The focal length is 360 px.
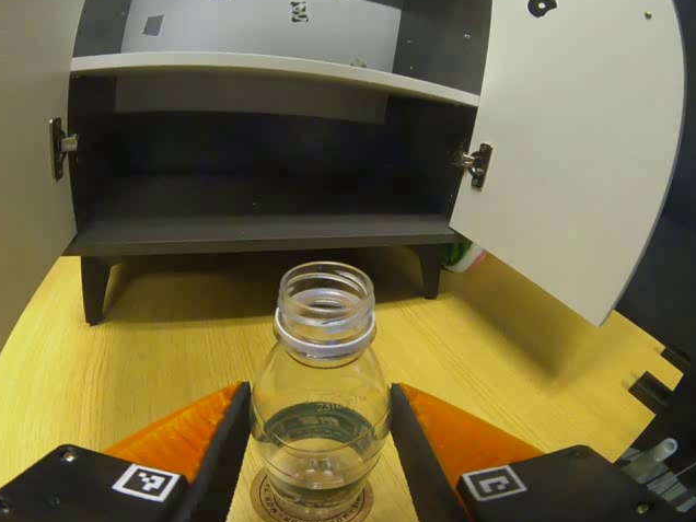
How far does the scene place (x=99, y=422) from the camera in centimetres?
21.4

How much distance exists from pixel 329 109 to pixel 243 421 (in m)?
0.538

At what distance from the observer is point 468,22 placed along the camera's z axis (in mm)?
358

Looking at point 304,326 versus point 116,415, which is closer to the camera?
point 304,326

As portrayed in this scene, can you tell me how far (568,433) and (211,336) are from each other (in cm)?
41.3

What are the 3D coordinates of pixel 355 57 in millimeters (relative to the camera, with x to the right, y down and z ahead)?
(20, -403, 518)

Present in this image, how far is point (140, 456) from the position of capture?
0.077 metres

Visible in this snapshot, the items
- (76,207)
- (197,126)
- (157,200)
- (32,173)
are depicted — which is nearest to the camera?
(32,173)

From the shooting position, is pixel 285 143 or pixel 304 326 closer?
pixel 304 326

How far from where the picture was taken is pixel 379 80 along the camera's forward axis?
0.305 metres

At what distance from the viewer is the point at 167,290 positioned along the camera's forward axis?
0.400m

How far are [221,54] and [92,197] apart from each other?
23.8 cm

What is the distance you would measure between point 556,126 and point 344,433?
344 millimetres

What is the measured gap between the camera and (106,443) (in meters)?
0.199

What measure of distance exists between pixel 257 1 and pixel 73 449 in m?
0.640

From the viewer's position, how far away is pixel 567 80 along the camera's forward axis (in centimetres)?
25.1

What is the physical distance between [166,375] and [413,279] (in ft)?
1.229

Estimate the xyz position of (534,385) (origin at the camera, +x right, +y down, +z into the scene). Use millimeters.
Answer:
(224, 170, 351)

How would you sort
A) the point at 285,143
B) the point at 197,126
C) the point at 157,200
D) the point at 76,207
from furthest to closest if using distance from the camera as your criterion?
the point at 285,143 > the point at 197,126 > the point at 157,200 > the point at 76,207

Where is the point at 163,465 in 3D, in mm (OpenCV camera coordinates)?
(-52, 70, 76)

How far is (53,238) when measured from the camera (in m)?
0.205

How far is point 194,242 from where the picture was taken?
1.005ft

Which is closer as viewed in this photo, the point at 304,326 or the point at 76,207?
the point at 304,326
